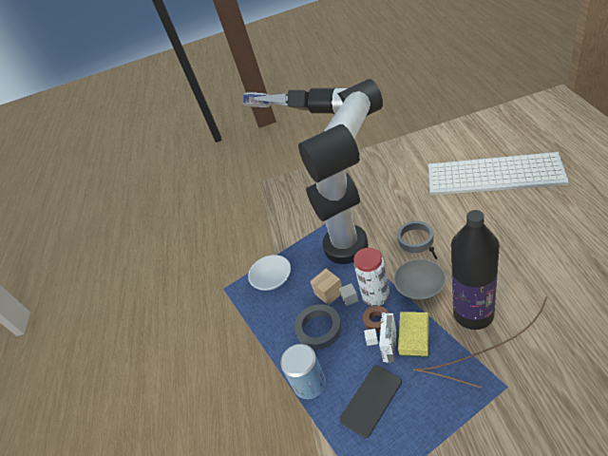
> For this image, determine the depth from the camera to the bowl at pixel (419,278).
1.16 meters
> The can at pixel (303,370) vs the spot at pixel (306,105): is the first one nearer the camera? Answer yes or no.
Yes
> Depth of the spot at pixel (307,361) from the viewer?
0.96 meters
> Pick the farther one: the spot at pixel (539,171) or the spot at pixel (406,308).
The spot at pixel (539,171)
